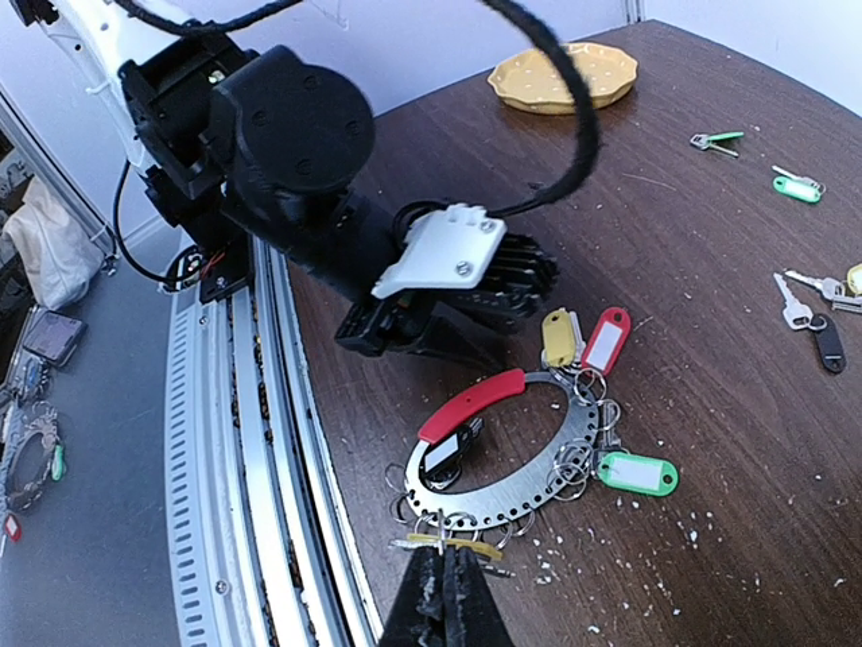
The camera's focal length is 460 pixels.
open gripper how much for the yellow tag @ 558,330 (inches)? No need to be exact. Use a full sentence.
The real width of the yellow tag @ 558,330 is roughly 1 in.
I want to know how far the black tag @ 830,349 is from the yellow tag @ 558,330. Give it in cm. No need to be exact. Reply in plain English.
Straight-line distance, the black tag @ 830,349 to the yellow tag @ 558,330: 20 cm.
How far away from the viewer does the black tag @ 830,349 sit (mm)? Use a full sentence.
Measured from the camera, the black tag @ 830,349 is 236 mm away.
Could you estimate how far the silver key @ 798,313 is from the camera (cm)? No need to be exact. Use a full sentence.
In this image, the depth of the silver key @ 798,313 is roughly 26 cm.
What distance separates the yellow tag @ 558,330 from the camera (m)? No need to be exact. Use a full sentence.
From the viewpoint of this photo, the yellow tag @ 558,330 is 0.31 m away.
